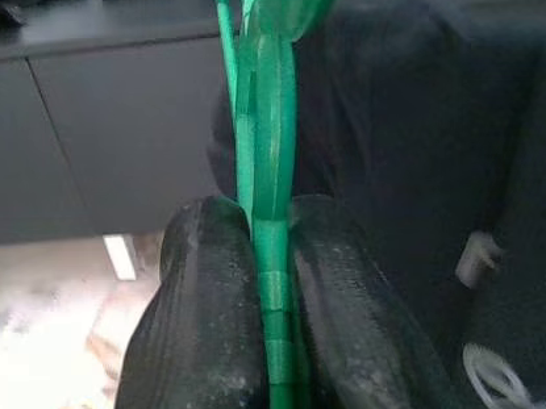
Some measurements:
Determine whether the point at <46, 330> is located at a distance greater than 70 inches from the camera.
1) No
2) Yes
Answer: 1)
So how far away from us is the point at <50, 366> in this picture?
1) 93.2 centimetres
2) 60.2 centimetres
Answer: 1)
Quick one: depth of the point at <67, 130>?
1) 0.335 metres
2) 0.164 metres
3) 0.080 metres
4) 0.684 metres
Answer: 4)
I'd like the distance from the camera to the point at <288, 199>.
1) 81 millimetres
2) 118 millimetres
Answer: 1)
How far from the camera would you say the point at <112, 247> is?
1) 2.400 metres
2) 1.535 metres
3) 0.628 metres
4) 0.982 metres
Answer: 4)
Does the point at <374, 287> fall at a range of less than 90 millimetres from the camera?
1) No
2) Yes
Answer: 2)
